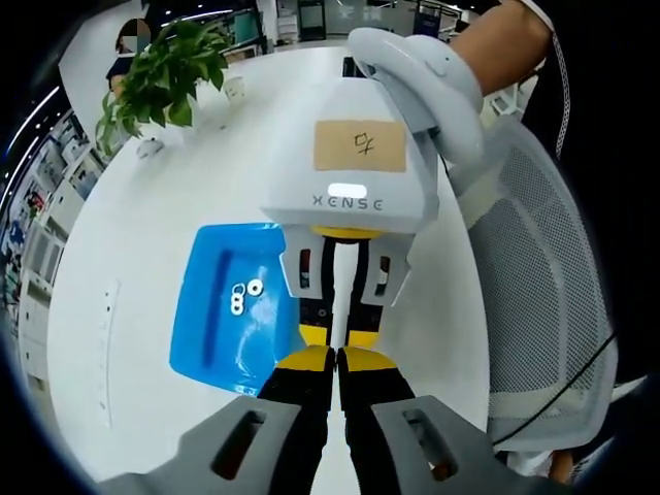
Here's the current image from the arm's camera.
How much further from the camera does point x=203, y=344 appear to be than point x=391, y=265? 68 millimeters.
